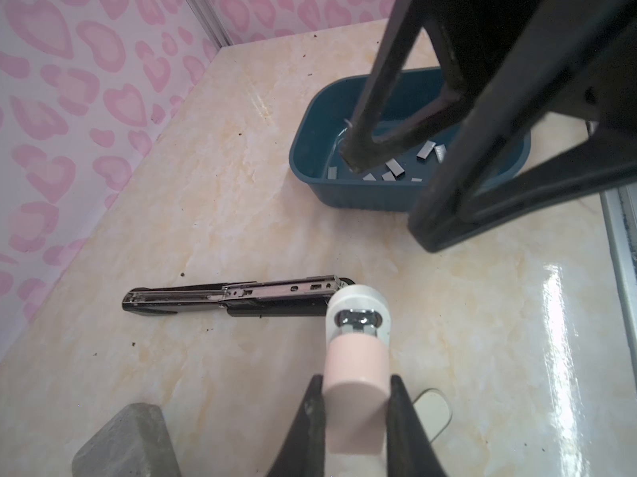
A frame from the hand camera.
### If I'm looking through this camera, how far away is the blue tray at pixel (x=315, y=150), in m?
0.351 m

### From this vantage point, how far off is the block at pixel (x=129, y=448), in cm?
23.4 cm

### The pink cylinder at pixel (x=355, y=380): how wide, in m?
0.020 m

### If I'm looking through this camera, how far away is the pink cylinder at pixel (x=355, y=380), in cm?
7.8 cm

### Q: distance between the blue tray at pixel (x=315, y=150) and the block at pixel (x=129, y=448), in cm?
33.7 cm

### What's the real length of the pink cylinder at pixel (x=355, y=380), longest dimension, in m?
0.037 m

